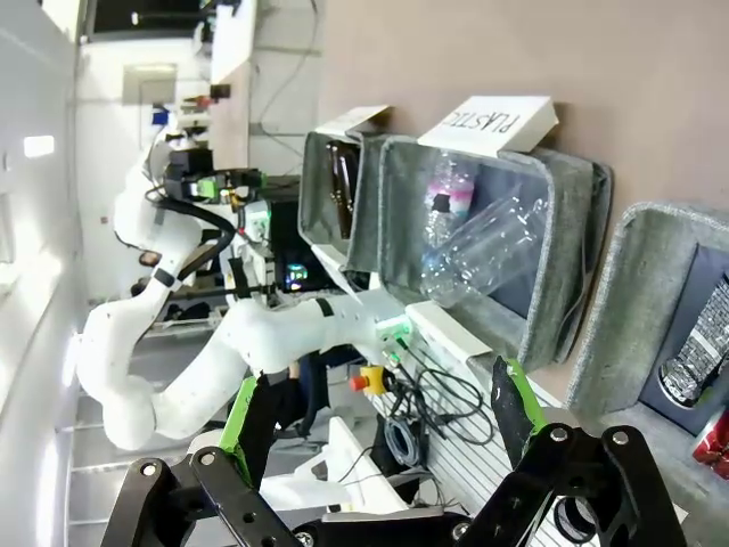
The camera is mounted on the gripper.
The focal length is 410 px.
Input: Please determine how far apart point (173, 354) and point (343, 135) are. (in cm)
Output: 408.5
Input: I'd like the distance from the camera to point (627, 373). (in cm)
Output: 32.5
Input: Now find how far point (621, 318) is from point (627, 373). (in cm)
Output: 6.1
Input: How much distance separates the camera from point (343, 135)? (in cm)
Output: 65.4
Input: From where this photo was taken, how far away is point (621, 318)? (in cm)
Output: 30.6
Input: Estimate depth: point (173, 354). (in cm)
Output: 407.8
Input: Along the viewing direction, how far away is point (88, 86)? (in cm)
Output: 402.8
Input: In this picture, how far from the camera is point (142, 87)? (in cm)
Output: 437.7
